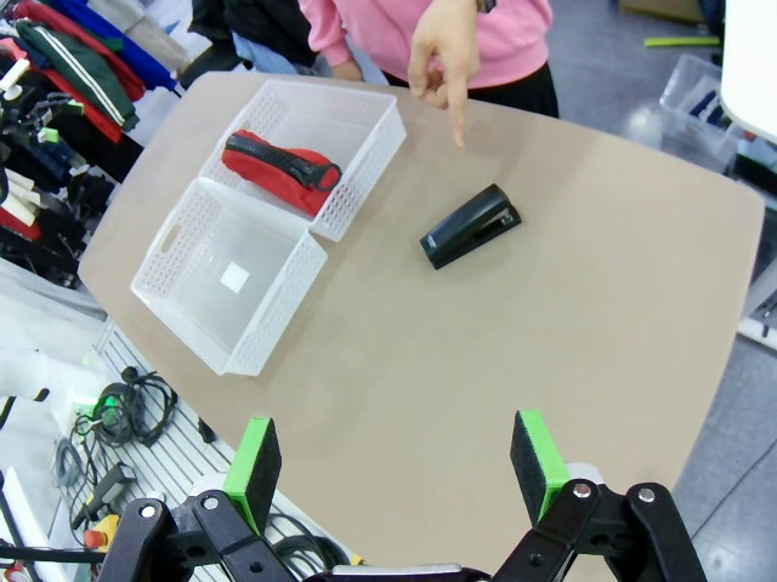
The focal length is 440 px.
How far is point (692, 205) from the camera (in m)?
0.424
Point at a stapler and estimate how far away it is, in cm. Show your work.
Position in the image: (472, 226)
Endpoints: (428, 255), (509, 201)
Span in pixels = √((509 − 428)² + (255 − 201)²) = 97 px
Actual span ≈ 11.0 cm
Depth = focal length × actual span / span in pixels = 440 × 11.0 / 97 = 49.9 cm
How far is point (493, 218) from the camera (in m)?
0.483
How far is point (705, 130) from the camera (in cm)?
118.7
